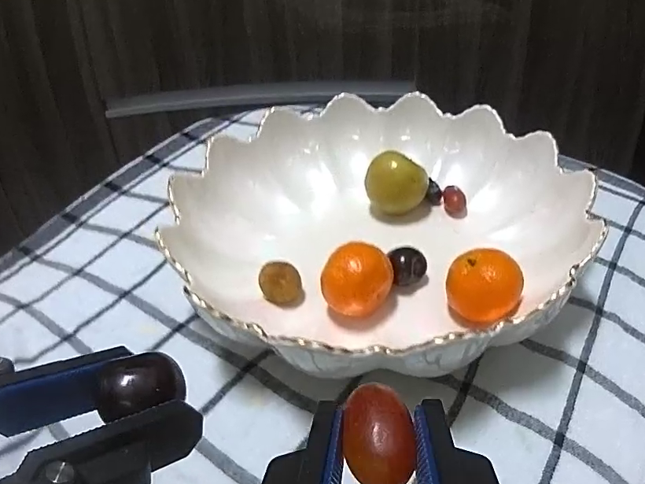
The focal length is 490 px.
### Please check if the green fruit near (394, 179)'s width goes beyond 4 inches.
no

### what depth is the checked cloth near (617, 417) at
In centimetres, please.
approximately 23.7 centimetres

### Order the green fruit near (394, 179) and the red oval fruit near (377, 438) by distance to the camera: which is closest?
the red oval fruit

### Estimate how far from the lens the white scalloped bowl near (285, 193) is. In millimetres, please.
approximately 381 millimetres

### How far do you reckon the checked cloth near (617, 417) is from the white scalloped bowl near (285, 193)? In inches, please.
approximately 11.4 inches

